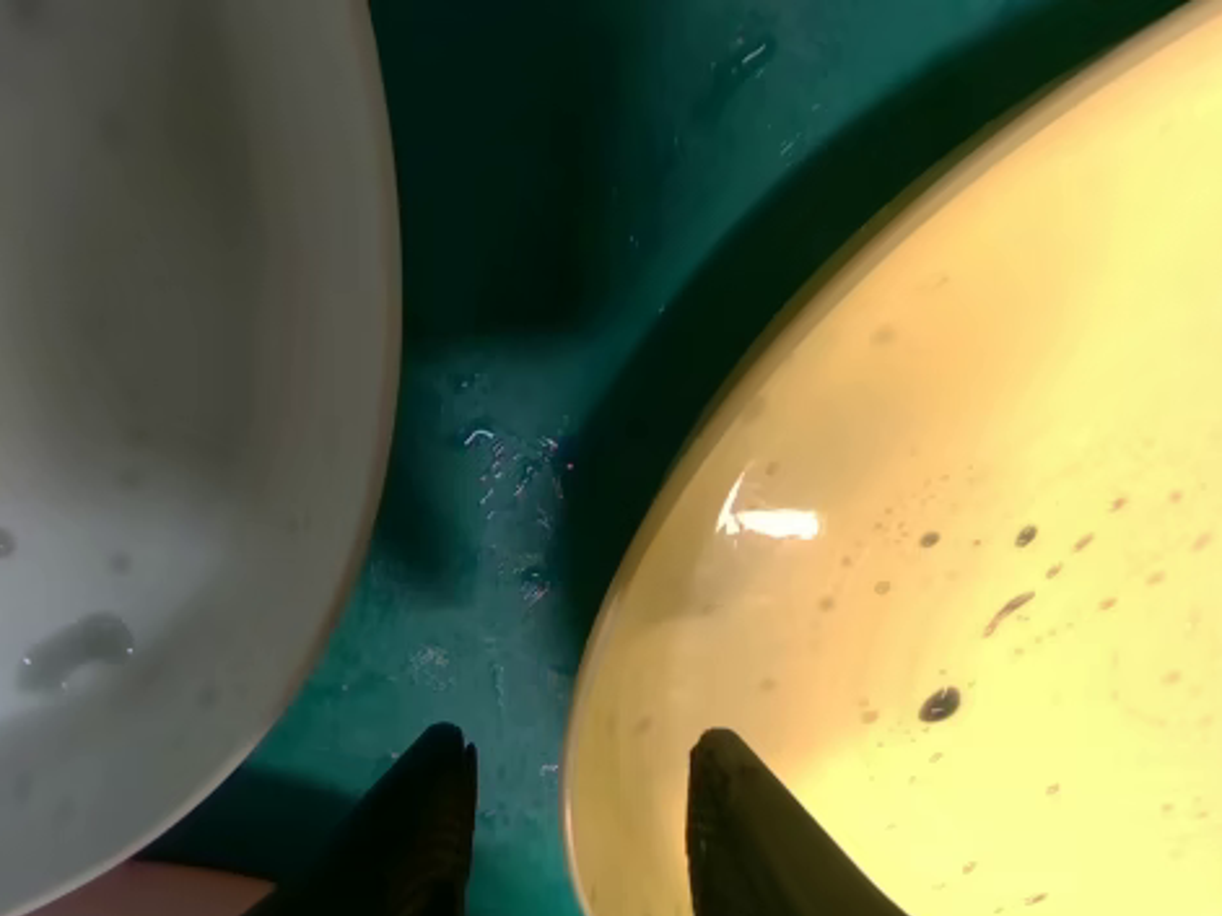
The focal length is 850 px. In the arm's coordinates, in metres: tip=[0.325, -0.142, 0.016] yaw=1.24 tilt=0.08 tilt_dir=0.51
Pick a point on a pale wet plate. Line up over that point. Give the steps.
Pale wet plate: at (9, 390)
Where the gripper would land: (570, 684)
Offset right in the image ≈ -0.056 m
Offset up in the image ≈ 0.041 m
Image right, in the arm's axes = (cos(yaw), sin(yaw)) = (cos(1.24), sin(1.24)) = (0.325, 0.946)
Image up, in the arm's axes = (-sin(yaw), cos(yaw)) = (-0.946, 0.325)
Move = offset right × image right + offset up × image up = -0.056 × (0.325, 0.946) + 0.041 × (-0.946, 0.325) = (-0.057, -0.040) m
New position = tip + move = (0.325, -0.142) + (-0.057, -0.040) = (0.268, -0.182) m
Distance to move = √((-0.057)² + (-0.040)²) = 0.070 m
Lined up before the move (within 0.02 m)? 0.070 ≥ 0.02, so no
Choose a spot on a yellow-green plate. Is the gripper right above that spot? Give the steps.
Yellow-green plate: at (1046, 468)
Where the gripper would land: (570, 684)
Offset right in the image ≈ 0.056 m
Offset up in the image ≈ 0.029 m
Image right, in the arm's axes = (cos(yaw), sin(yaw)) = (cos(1.24), sin(1.24)) = (0.325, 0.946)
Image up, in the arm's axes = (-sin(yaw), cos(yaw)) = (-0.946, 0.325)
Move = offset right × image right + offset up × image up = 0.056 × (0.325, 0.946) + 0.029 × (-0.946, 0.325) = (-0.009, 0.062) m
New position = tip + move = (0.325, -0.142) + (-0.009, 0.062) = (0.316, -0.080) m
Distance to move = √((-0.009)² + 0.062²) = 0.063 m
Lined up (within 0.02 m)? 0.063 ≥ 0.02, so no
